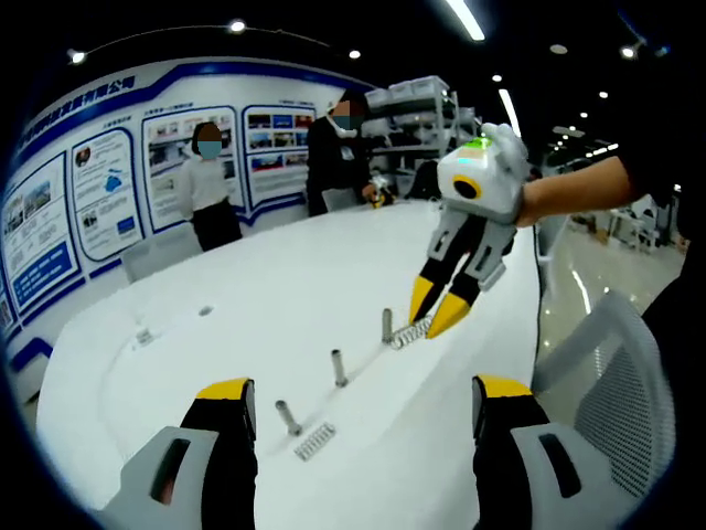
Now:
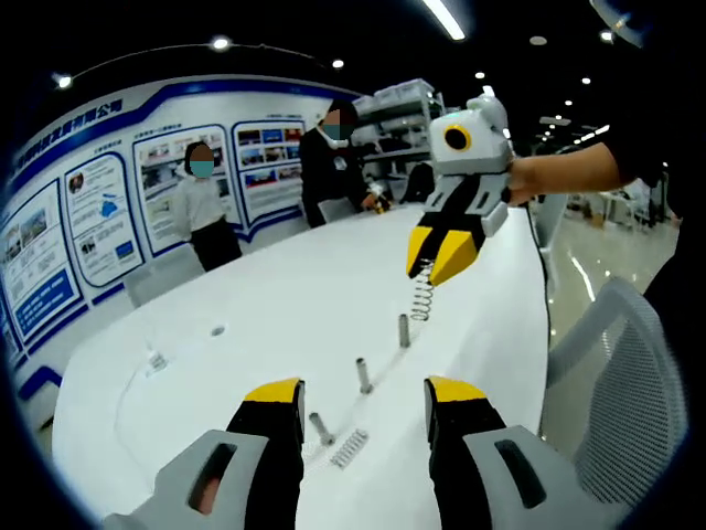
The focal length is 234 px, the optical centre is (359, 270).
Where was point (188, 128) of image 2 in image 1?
[198, 108]
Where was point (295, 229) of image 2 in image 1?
[297, 215]
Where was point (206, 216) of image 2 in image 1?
[210, 197]
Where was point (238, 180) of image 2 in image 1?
[245, 163]
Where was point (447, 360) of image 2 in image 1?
[432, 361]
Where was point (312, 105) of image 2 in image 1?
[325, 93]
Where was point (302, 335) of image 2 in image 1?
[287, 321]
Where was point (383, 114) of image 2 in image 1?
[396, 108]
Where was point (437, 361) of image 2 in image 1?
[421, 361]
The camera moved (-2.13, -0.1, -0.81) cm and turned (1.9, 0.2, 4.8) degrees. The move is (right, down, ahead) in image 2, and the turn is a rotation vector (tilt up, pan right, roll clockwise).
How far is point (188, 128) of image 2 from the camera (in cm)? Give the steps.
Same point in image 1: (198, 108)
Lens distortion: too large to triangulate
Depth ≈ 140.2 cm
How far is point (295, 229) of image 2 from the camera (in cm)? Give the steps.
Same point in image 1: (297, 215)
Lens distortion: small
With the camera's turn undone = (297, 215) rotated by (-1.9, -0.2, -4.8) degrees = (293, 228)
Parallax in x = 293 - 295 = -2 px, too small to triangulate
Depth ≈ 258.3 cm
